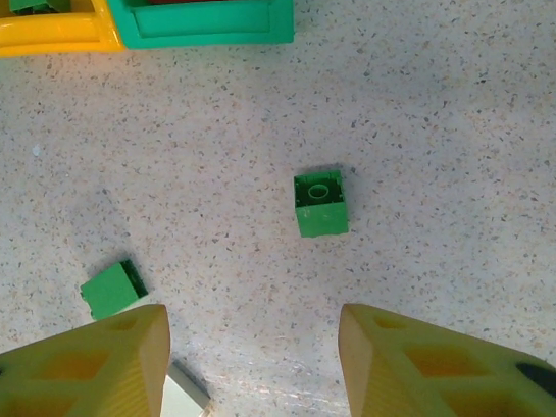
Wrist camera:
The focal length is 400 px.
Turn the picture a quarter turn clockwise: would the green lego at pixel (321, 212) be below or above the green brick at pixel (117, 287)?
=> Below
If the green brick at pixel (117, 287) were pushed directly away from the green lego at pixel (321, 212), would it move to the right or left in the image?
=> Left
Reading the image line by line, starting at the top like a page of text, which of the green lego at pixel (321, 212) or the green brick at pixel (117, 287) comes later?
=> The green brick
